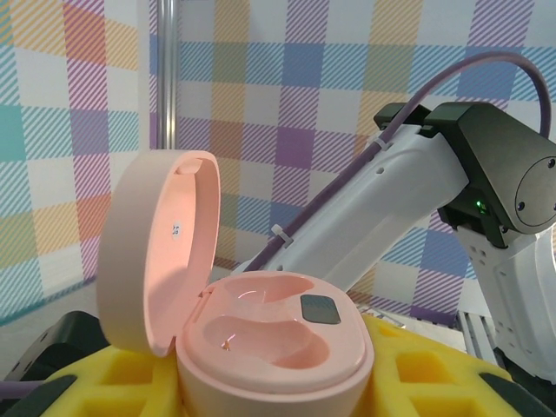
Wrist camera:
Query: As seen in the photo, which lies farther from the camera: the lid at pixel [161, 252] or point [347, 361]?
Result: the lid at pixel [161, 252]
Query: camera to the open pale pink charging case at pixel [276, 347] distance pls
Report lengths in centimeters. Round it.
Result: around 7 centimeters
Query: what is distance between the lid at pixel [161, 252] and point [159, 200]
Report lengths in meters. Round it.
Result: around 0.03 meters
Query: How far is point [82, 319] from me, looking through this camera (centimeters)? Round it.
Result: around 22 centimeters
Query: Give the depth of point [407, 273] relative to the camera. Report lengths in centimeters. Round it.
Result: around 74 centimeters
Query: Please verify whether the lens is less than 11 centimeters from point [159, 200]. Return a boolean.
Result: true
